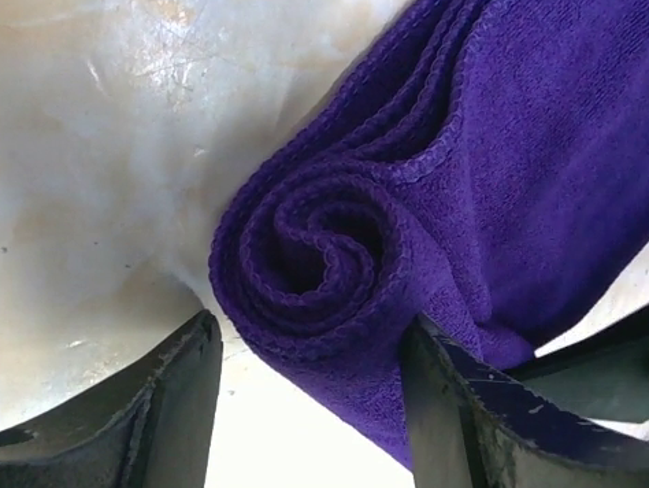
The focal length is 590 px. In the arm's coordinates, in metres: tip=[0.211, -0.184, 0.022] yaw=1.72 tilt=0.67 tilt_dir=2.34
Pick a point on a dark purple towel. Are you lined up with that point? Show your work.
Dark purple towel: pixel (581, 63)
Spot straight below the gripper: (307, 325)
Gap right in the image ≈ 0.094 m
Gap up in the image ≈ 0.055 m
Image right, in the arm's axes = (cos(yaw), sin(yaw)) = (cos(1.72), sin(1.72)) = (-0.149, 0.989)
Image up, in the arm's axes = (-sin(yaw), cos(yaw)) = (-0.989, -0.149)
Move = gap right * image right + gap up * image up = 0.094 * (-0.149, 0.989) + 0.055 * (-0.989, -0.149) = (-0.068, 0.085) m
Target = tip + move = (0.211, -0.184) + (-0.068, 0.085) = (0.143, -0.099) m
Distance to move = sqrt((-0.068)^2 + 0.085^2) = 0.109 m
Lined up (within 0.02 m)? 0.109 >= 0.02, so no
